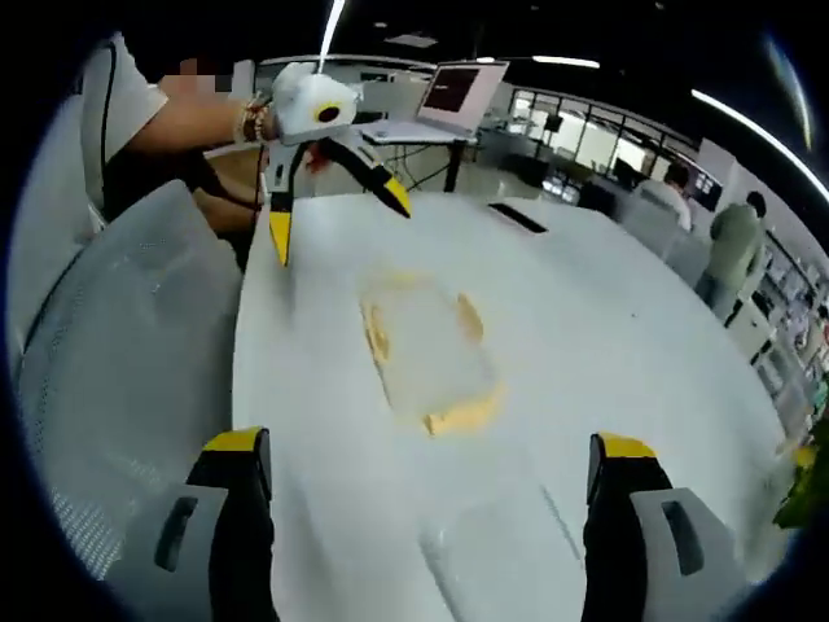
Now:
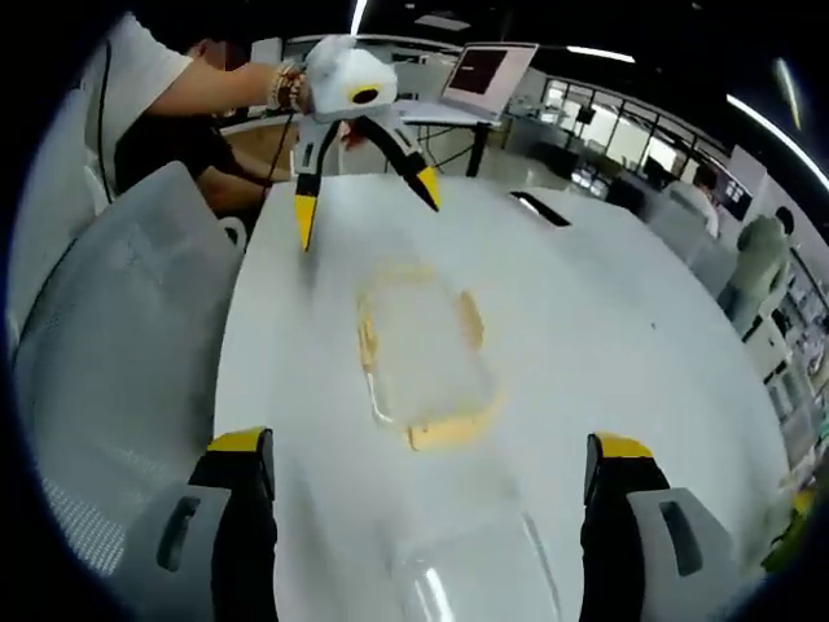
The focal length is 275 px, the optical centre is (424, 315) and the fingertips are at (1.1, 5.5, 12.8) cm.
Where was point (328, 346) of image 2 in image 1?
[336, 350]
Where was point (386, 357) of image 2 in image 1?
[398, 354]
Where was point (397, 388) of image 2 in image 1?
[409, 382]
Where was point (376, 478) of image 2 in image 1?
[399, 465]
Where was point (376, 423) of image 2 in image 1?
[393, 414]
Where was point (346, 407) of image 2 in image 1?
[363, 402]
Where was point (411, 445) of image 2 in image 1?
[429, 432]
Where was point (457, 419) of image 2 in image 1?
[468, 408]
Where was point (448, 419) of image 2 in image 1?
[460, 408]
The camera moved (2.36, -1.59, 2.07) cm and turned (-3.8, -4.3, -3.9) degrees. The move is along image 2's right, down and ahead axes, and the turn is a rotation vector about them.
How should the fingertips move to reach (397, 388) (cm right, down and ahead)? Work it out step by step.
In image 1: (409, 382)
Lens distortion: small
Without the rotation = (409, 382) rotated by (3.8, 4.3, 3.9) degrees = (426, 362)
Disparity in x = 426 - 397 = 29 px
Pixels from centre = 426 - 424 = 2 px
Depth = (focal length × move right - pixels from centre × move ahead) / disparity = (275 × 2.36 - 2 × 2.07) / 29 = (649 - 4.14) / 29 = 644.86 / 29 = 22.2 cm
Right of the camera ≈ -2.3 cm
Down from the camera ≈ 6.0 cm
From the fingertips = (right, down, depth) - fingertips = (-2.3, 6.0, 22.2) - (1.1, 5.5, 12.8) = (-3.4, 0.5, 9.4) cm
If I closed now, would that point be between the fingertips? no
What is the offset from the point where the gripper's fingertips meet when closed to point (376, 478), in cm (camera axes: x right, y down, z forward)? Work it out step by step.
In image 1: (399, 465)
Lens distortion: too large to triangulate
Depth by eye ≈ 17.1 cm
Right of the camera ≈ -3.5 cm
Down from the camera ≈ 11.8 cm
From the fingertips = (right, down, depth) - fingertips = (-3.5, 11.8, 17.1) - (1.1, 5.5, 12.8) = (-4.6, 6.3, 4.3) cm
If I closed now, would that point be between the fingertips? no
